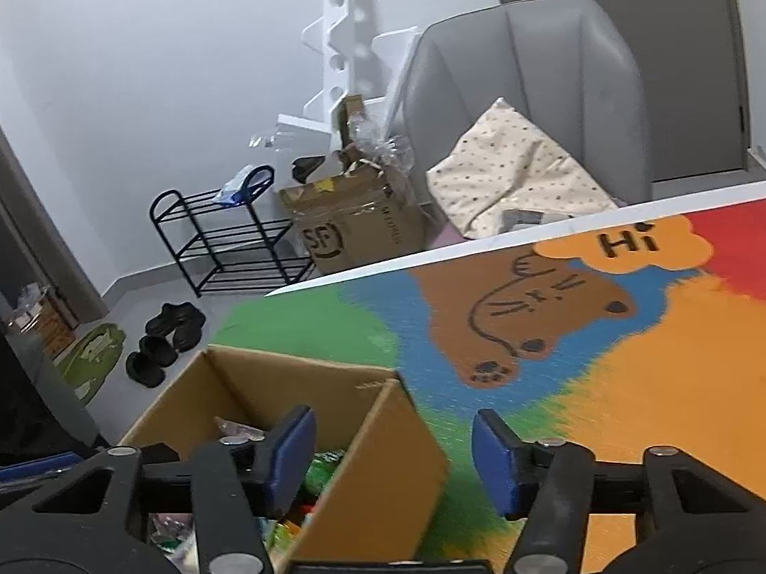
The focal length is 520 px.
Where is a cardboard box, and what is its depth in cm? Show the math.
Position in the image: (353, 218)
Endpoints: (301, 235), (407, 201)
Span in pixels = sqrt((407 - 301)^2 + (235 - 201)^2) = 111 px
Actual span: about 41.7 cm
Distance from the camera = focal length * actual span / span in pixels = 520 * 41.7 / 111 = 195.4 cm
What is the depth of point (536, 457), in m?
0.096
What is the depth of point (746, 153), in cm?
165.9
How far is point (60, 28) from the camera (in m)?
1.837
